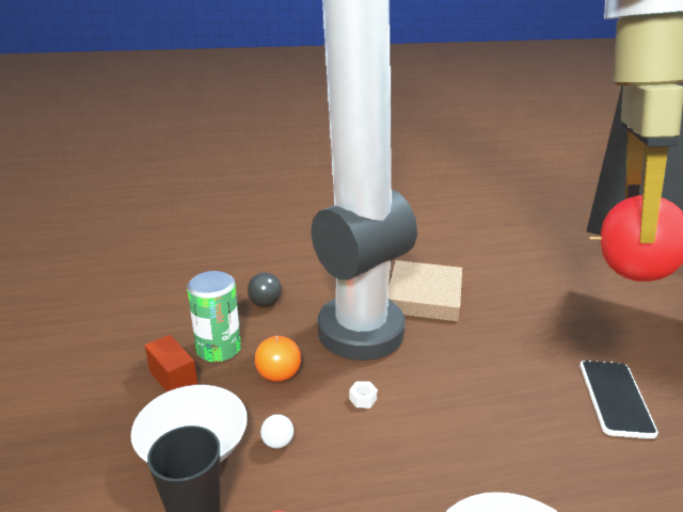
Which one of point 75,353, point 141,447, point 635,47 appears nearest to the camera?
point 635,47

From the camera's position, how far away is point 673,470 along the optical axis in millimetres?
723

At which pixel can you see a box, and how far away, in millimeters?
(426, 290), 1007 millimeters

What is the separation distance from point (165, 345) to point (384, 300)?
31.8 centimetres

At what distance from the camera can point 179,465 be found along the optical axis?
64.8 cm

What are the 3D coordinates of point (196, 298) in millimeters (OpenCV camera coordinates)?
(-198, 58, 831)

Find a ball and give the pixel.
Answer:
[264, 289]

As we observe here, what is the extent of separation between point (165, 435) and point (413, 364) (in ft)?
1.284

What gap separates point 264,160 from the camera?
1582 mm

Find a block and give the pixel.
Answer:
(171,364)

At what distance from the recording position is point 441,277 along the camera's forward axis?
104.2cm

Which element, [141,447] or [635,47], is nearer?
[635,47]

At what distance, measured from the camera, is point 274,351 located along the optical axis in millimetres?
826

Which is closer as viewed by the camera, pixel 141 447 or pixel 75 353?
pixel 141 447

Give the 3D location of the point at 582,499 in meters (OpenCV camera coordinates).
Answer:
(0.276, 0.280, 0.688)

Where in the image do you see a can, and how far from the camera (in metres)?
(215, 316), 0.844 metres

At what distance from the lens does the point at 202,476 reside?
583 mm

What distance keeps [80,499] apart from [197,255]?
0.546 metres

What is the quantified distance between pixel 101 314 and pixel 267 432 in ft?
1.361

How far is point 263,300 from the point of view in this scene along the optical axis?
38.69 inches

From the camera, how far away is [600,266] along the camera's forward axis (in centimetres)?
113.6
